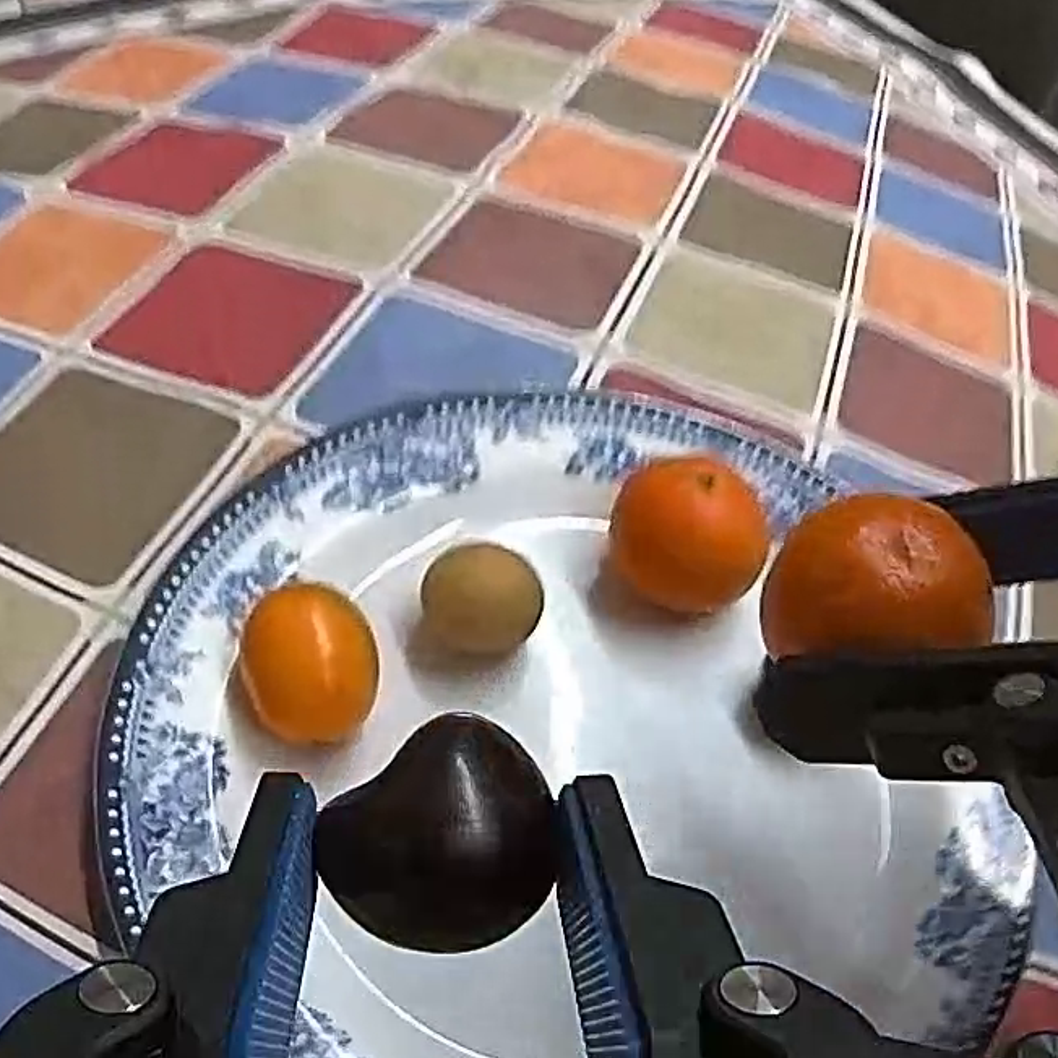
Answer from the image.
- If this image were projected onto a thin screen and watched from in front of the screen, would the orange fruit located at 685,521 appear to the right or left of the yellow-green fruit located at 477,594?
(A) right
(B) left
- (A) right
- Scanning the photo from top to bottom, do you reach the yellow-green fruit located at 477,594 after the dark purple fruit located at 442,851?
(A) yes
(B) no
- (B) no
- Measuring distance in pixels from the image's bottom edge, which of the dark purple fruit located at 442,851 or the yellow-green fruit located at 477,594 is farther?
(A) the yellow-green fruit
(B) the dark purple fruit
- (A) the yellow-green fruit
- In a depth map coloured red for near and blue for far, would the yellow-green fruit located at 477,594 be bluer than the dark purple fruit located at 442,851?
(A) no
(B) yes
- (B) yes
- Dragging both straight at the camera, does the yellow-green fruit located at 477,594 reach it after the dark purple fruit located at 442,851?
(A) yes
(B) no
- (A) yes
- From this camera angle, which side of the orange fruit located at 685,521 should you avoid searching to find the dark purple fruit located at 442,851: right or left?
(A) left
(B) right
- (B) right
